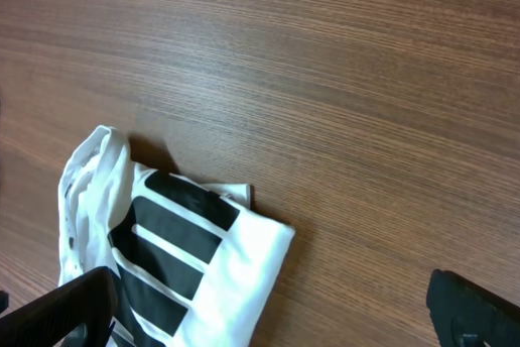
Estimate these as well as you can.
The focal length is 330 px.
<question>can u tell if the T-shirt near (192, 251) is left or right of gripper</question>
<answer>Left.</answer>
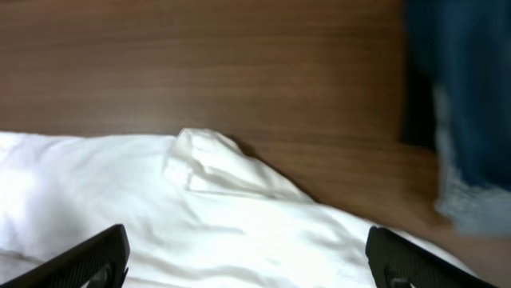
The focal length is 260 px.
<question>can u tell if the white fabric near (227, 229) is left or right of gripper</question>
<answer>Left.</answer>
